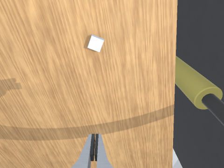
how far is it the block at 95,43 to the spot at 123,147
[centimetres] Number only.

45.0

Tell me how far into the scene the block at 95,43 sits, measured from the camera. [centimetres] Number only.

38.5

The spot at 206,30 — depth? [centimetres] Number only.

75.5

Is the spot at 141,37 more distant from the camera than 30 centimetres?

Yes.

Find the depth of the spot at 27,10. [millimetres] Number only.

354

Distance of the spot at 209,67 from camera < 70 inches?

Yes.

